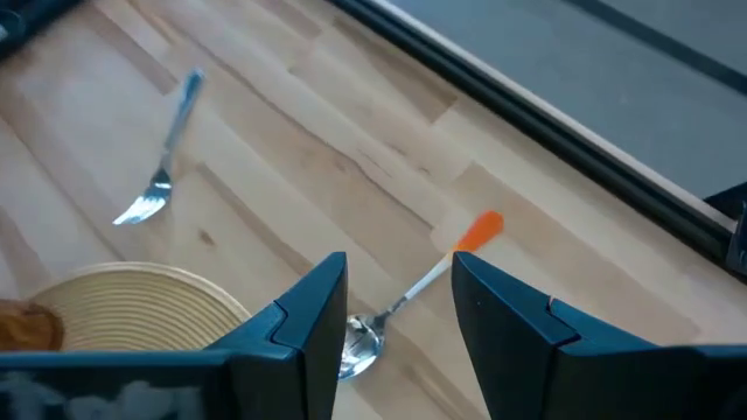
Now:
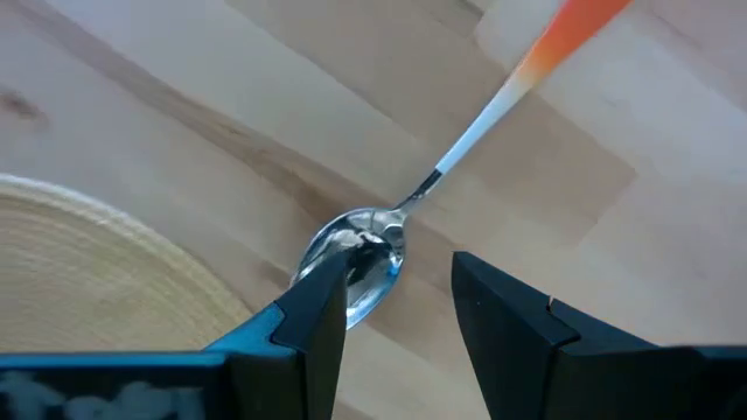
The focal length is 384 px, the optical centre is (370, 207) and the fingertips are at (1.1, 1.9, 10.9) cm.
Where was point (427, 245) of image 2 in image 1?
[397, 342]
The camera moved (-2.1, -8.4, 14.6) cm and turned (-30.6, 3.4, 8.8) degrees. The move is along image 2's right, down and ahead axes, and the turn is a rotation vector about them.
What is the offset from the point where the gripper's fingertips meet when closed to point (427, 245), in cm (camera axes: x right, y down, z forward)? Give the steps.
Match in image 1: (397, 342)
Lens distortion: small
With the camera's turn undone = (397, 342) rotated by (30.6, -3.4, -8.8) degrees = (377, 128)
Parallax in y = 128 − 245 = -117 px
Pixels from centre = 128 − 207 = -79 px
Depth = (focal length × move down − pixels from centre × move ahead) ÷ parallax = (384 × (-8.4) − (-79) × 14.6) ÷ (-117) = (-3225.6 − (-1153.4)) ÷ (-117) = -2072.2 ÷ (-117) = 17.7 cm
Right of the camera = (x − centre x) × depth ÷ focal length = (427 − 370) × 17.7 ÷ 384 = 2.6 cm
Down from the camera = (y − centre y) × depth ÷ focal length = (245 − 207) × 17.7 ÷ 384 = 1.8 cm
Offset = (right, down, depth) − fingertips = (2.6, 1.8, 17.7) − (1.1, 1.9, 10.9) = (1.5, -0.1, 6.8) cm
Between the fingers? no
